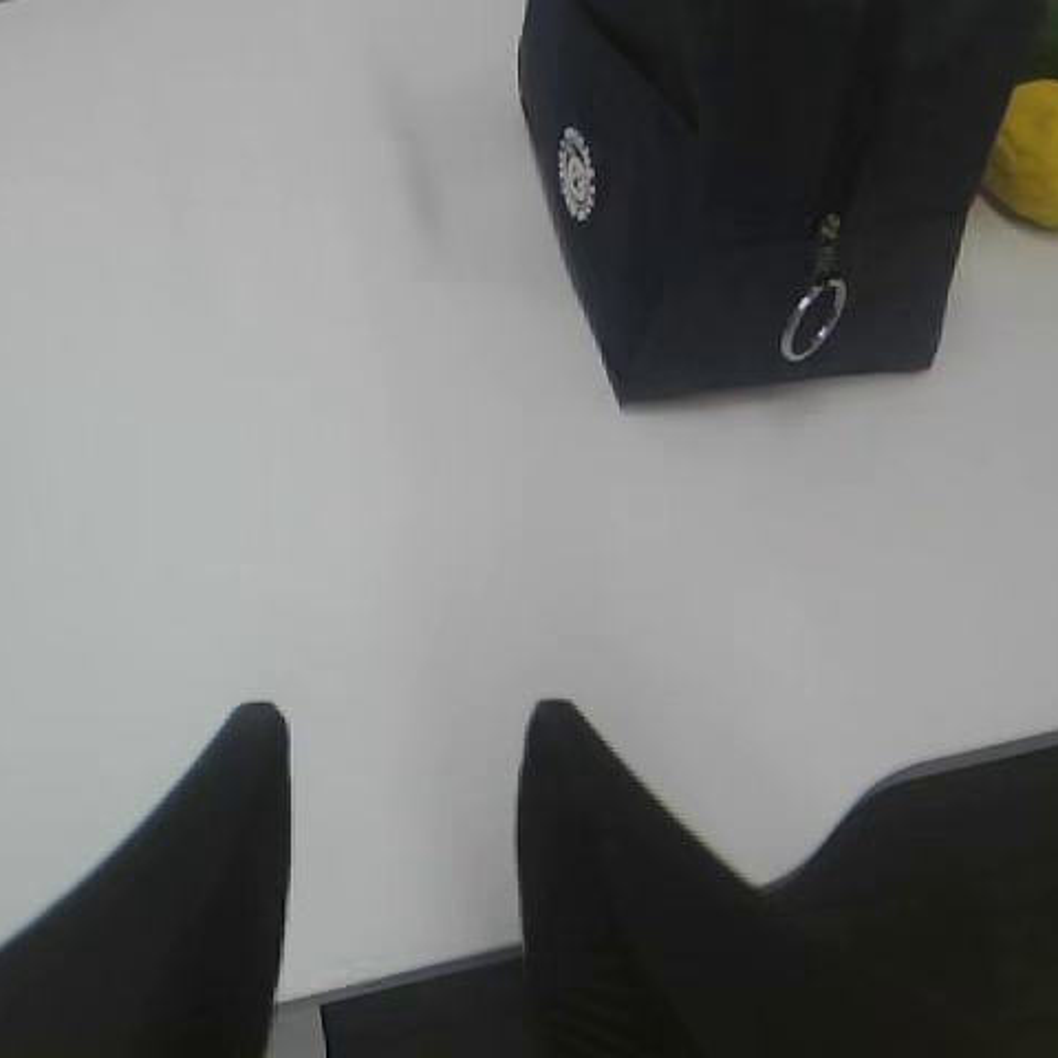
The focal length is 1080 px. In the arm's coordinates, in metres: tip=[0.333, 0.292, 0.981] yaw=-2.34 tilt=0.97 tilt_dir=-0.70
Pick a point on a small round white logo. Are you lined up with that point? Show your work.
Small round white logo: at (574, 173)
Where the gripper would land if lowered vertically: (463, 1027)
Gap right in the image ≈ 0.044 m
Gap up in the image ≈ 0.226 m
Image right, in the arm's axes = (cos(yaw), sin(yaw)) = (cos(-2.34), sin(-2.34)) = (-0.696, -0.718)
Image up, in the arm's axes = (-sin(yaw), cos(yaw)) = (0.718, -0.696)
Move = gap right × image right + gap up × image up = 0.044 × (-0.696, -0.718) + 0.226 × (0.718, -0.696) = (0.132, -0.189) m
New position = tip + move = (0.333, 0.292) + (0.132, -0.189) = (0.465, 0.103) m
Length of the move = √(0.132² + (-0.189)²) = 0.231 m
Lined up (within 0.02 m)? 0.231 ≥ 0.02, so no
